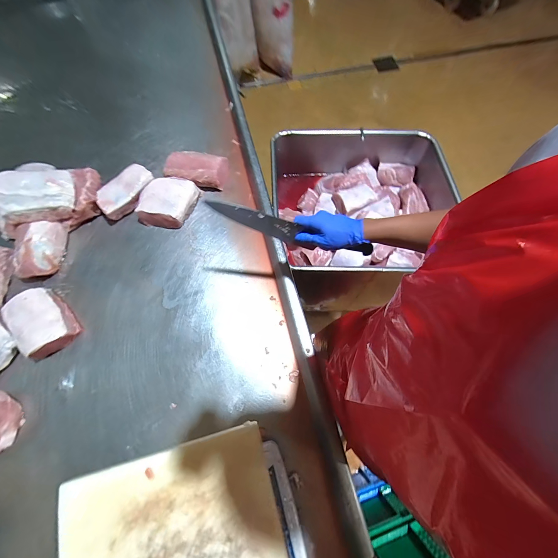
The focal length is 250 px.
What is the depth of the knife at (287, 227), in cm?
52.6
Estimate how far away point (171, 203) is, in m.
0.69
